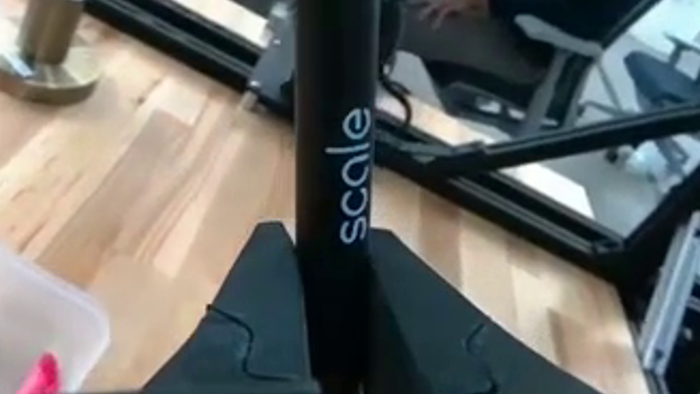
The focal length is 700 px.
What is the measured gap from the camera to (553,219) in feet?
2.426

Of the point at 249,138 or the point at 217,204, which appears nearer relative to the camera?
the point at 217,204

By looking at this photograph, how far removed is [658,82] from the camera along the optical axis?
3370 millimetres

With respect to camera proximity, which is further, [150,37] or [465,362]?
[150,37]

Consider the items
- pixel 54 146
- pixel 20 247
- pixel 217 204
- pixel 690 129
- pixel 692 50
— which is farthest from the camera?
pixel 692 50

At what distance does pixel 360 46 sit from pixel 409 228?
0.543 m

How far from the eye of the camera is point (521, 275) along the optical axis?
0.659 meters

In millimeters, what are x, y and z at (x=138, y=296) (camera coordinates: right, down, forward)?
(-131, 61, 423)

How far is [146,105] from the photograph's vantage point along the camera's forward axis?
56.5cm

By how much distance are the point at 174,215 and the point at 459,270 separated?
0.257m

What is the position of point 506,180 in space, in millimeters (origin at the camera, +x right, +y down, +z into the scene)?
(158, -18, 733)

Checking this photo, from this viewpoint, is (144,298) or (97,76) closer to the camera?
(144,298)

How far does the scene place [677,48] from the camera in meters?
3.831

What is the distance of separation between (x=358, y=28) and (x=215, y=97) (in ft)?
1.842

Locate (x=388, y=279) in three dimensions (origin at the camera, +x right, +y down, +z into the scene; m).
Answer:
(0.004, 0.010, 0.087)

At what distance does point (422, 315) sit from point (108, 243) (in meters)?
0.398

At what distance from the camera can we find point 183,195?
0.508 meters

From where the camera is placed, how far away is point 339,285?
0.090 meters

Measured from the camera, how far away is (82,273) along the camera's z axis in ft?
1.354

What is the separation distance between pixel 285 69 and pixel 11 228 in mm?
333

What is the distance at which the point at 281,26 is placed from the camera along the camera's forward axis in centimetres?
74.1

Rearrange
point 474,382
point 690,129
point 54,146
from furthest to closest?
point 690,129 > point 54,146 > point 474,382

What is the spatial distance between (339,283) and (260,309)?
0.015m
